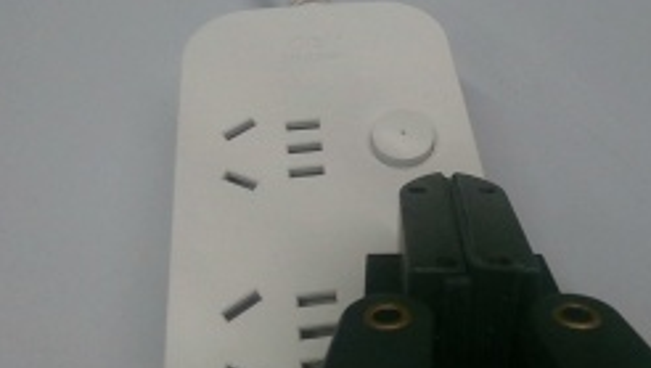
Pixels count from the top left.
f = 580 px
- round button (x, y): 406,138
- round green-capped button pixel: No round green-capped button in this image
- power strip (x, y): 316,202
